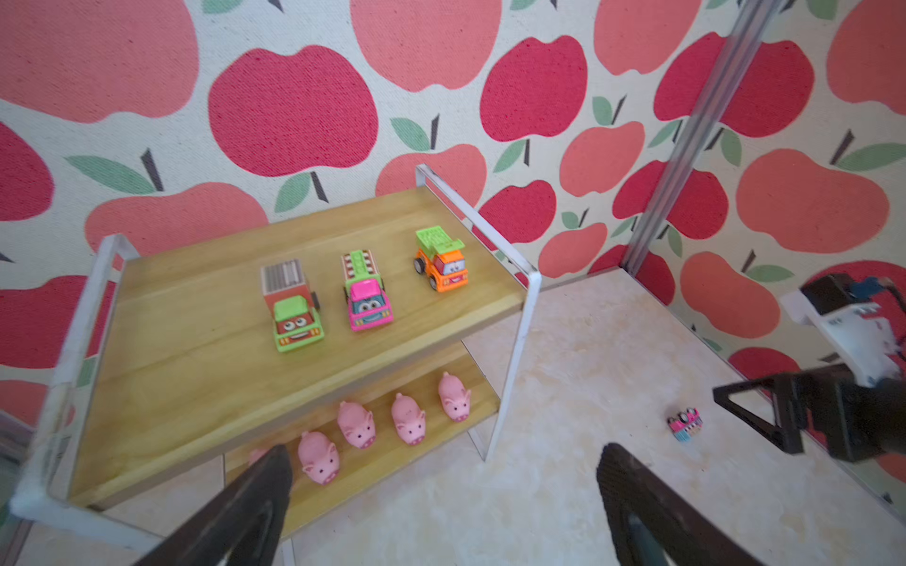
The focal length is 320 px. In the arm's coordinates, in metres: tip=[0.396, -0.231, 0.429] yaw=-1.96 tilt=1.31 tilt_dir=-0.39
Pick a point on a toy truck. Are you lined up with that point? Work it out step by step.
Toy truck: at (366, 297)
Spot straight below the gripper: (442, 533)
Offset right in the picture: about -0.051 m
Offset up in the picture: about 0.117 m
Picture right, in the arm's axes = (cos(yaw), sin(yaw)) = (cos(-1.96), sin(-1.96)) = (-0.379, -0.925)
Picture up, in the arm's axes = (-sin(yaw), cos(yaw)) = (0.925, -0.379)
Move = offset right * picture right + offset up * picture up = -0.051 * (-0.379, -0.925) + 0.117 * (0.925, -0.379) = (0.128, 0.003) m
New position = tip + move = (0.396, -0.231) + (0.128, 0.003) = (0.524, -0.228) m
Distance to move = sqrt(0.128^2 + 0.003^2) = 0.128 m
Lined up (within 0.02 m)? 0.128 >= 0.02, so no
